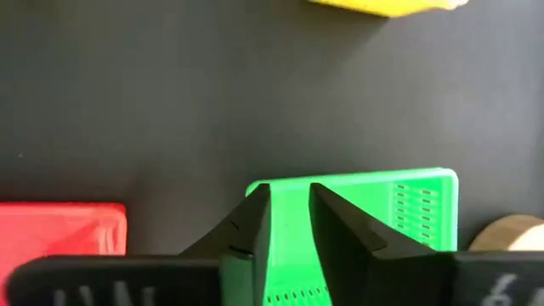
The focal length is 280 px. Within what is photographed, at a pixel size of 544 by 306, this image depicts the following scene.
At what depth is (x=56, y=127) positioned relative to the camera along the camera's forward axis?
0.191 metres

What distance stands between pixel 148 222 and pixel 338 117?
0.174m

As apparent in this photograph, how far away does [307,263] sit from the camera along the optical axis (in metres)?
0.242

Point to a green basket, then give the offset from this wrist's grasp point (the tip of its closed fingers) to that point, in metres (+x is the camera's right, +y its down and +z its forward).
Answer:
[408, 212], offset (0.103, 0.030, 0.118)

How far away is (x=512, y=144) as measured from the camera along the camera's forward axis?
0.936 feet

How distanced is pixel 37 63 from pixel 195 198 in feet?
0.459

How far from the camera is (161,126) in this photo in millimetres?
206

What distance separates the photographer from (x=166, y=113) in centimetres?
20.6

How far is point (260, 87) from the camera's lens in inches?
8.70

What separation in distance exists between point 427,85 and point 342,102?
9.1 cm

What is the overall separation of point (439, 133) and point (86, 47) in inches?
11.88

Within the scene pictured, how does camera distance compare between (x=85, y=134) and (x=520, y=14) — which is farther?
(x=520, y=14)

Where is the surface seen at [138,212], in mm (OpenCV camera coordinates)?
(-99, 45, 209)

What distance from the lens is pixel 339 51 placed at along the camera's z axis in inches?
9.21

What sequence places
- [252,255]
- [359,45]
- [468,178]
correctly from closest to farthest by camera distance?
1. [252,255]
2. [359,45]
3. [468,178]

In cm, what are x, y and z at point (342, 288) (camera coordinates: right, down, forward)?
(2.0, 3.8, 7.7)

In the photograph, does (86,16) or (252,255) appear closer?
(252,255)

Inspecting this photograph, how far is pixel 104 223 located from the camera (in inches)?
6.18
